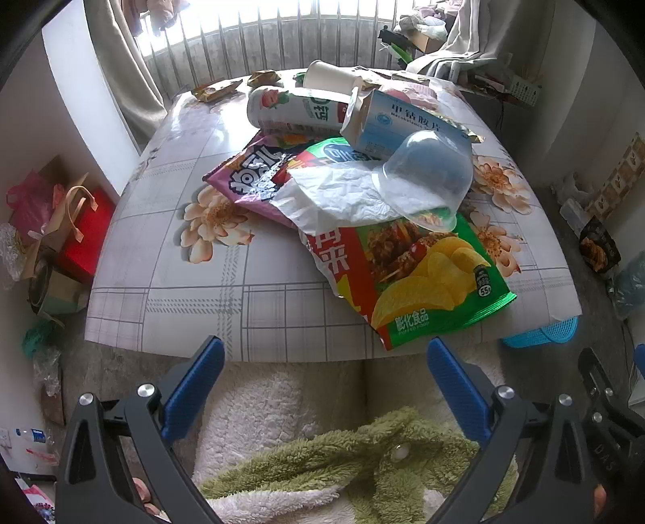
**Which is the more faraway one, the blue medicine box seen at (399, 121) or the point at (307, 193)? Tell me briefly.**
Farther: the blue medicine box seen at (399, 121)

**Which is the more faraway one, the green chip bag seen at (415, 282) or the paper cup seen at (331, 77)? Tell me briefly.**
Farther: the paper cup

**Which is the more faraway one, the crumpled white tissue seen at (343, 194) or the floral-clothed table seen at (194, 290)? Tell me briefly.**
Farther: the floral-clothed table

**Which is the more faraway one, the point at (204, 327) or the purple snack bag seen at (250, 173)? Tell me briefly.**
Farther: the purple snack bag seen at (250, 173)

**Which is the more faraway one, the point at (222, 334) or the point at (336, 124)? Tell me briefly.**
Farther: the point at (336, 124)

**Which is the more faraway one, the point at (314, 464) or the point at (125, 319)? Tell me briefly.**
Farther: the point at (125, 319)

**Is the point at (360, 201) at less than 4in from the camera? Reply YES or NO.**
NO.

